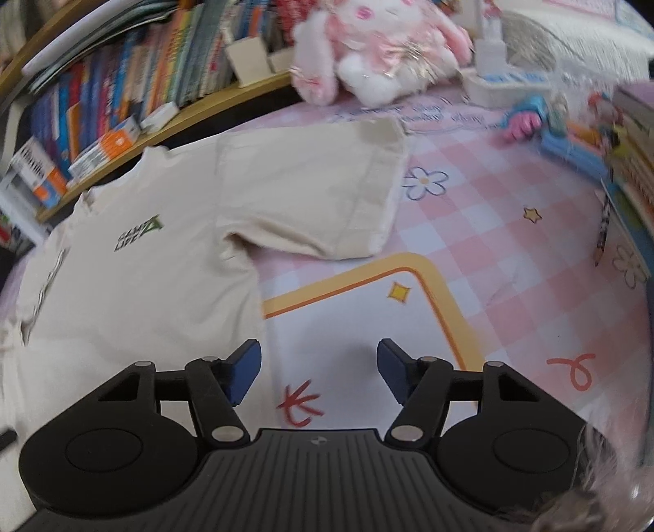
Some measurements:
**Question:** What's the distance to the pink plush rabbit from the camera position? Report lengths in m. Leave out the unit.
**Answer:** 0.268

**Question:** Where in the image do you see a pink-checked tabletop, and how far from the camera (in m)?
**Answer:** 491,229, 0.191 meters

